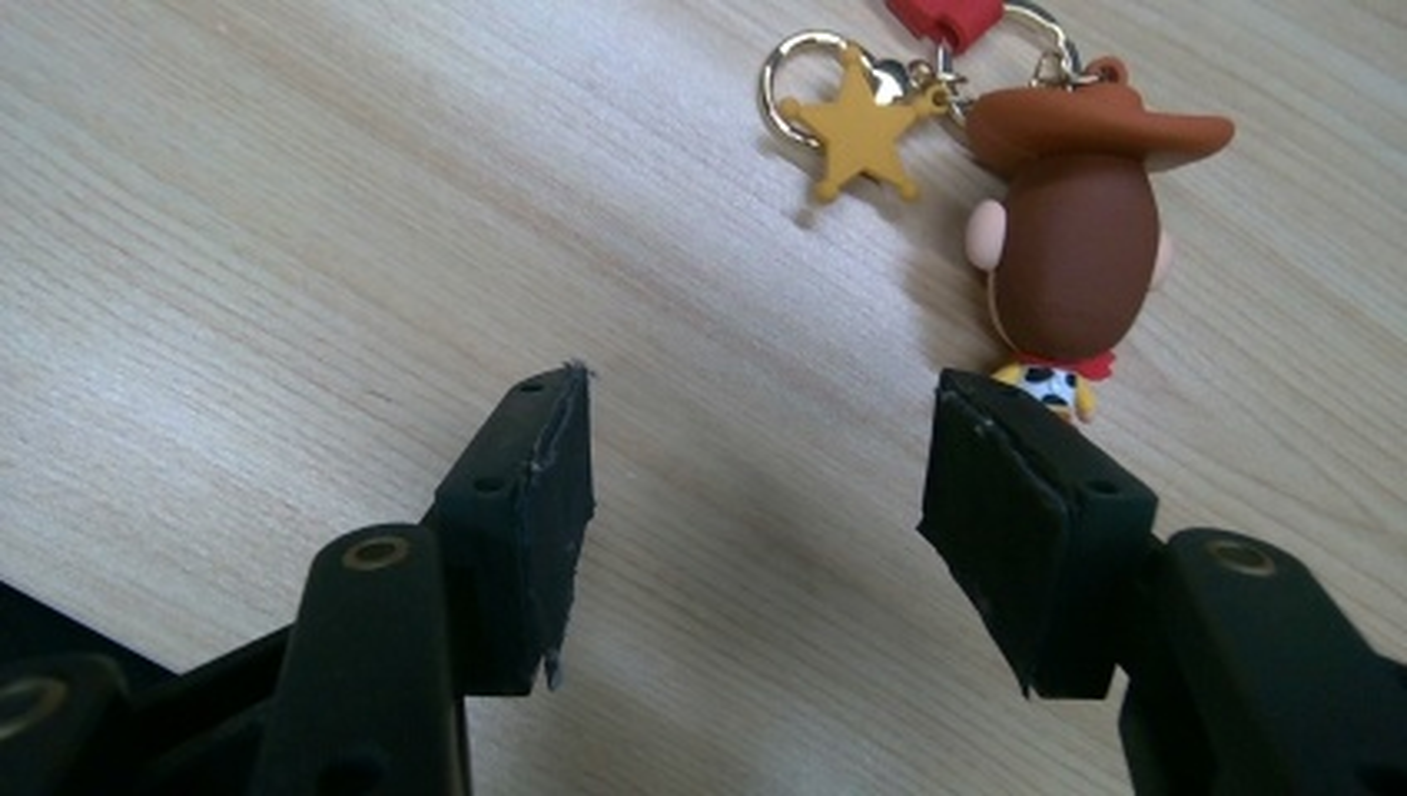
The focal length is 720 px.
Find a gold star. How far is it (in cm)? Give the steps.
Pixel: (857, 124)
Endpoints: (781, 104), (898, 142)
Apparent size = sqrt((898 - 781)^2 + (142 - 104)^2) = 123 px
Real size ≈ 2.3 cm
Distance = focal length * real size / apparent size = 720 * 2.3 / 123 = 13.5 cm
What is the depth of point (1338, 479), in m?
0.144
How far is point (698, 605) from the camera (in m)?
0.125
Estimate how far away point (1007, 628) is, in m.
0.082
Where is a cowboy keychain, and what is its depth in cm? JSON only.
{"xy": [1066, 240], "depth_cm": 11.5}
